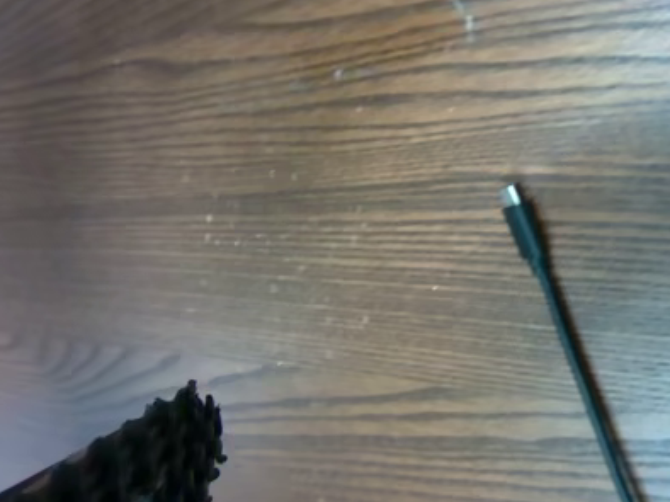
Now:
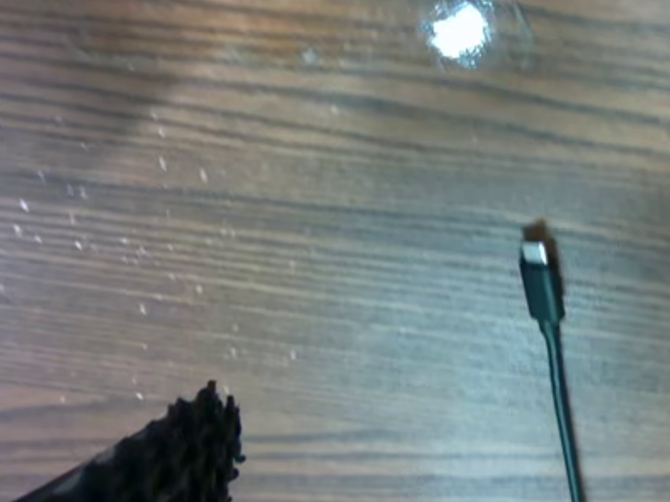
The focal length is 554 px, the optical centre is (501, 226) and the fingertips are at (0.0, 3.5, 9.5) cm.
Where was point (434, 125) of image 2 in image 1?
[422, 104]
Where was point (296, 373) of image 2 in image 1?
[370, 335]
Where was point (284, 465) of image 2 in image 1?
[376, 426]
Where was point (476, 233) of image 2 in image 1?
[470, 190]
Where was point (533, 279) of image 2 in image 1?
[514, 223]
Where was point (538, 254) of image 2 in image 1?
[510, 197]
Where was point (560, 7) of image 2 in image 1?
out of view
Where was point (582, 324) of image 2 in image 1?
[572, 265]
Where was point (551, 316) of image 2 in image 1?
[534, 254]
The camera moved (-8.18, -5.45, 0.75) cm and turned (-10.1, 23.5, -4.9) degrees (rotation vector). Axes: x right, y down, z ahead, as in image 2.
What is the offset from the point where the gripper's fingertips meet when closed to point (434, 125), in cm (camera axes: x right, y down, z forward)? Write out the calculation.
In image 1: (422, 104)
Lens distortion: small
With the camera's turn undone = (422, 104) rotated by (10.1, -23.5, 4.9) degrees = (164, -54)
Parallax in x = 164 - 434 = -270 px
Pixels from centre = 164 - 501 = -337 px
Depth = (focal length * move right - pixels from centre * move ahead) / parallax = (554 * (-8.18) - (-337) * 0.75) / (-270) = (-4531.72 - (-252.75)) / (-270) = -4278.97 / (-270) = 15.8 cm
Right of the camera = (x - centre x) * depth / focal length = (434 - 501) * 15.8 / 554 = -1.9 cm
Down from the camera = (y - centre y) * depth / focal length = (125 - 226) * 15.8 / 554 = -2.9 cm
From the fingertips = (right, down, depth) - fingertips = (-1.9, -2.9, 15.8) - (0.0, 3.5, 9.5) = (-1.9, -6.4, 6.3) cm
Is that point where the fingertips would close? no
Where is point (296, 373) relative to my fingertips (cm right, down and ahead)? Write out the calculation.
In image 1: (370, 335)
Lens distortion: small
With the camera's turn undone = (370, 335) rotated by (10.1, -23.5, 4.9) degrees = (85, 222)
Parallax in x = 85 - 296 = -211 px
Pixels from centre = 85 - 501 = -416 px
Depth = (focal length * move right - pixels from centre * move ahead) / parallax = (554 * (-8.18) - (-416) * 0.75) / (-211) = (-4531.72 - (-312)) / (-211) = -4219.72 / (-211) = 20.0 cm
Right of the camera = (x - centre x) * depth / focal length = (296 - 501) * 20.0 / 554 = -7.4 cm
Down from the camera = (y - centre y) * depth / focal length = (373 - 226) * 20.0 / 554 = 5.3 cm
From the fingertips = (right, down, depth) - fingertips = (-7.4, 5.3, 20.0) - (0.0, 3.5, 9.5) = (-7.4, 1.8, 10.5) cm
Is that point where the fingertips would close? no
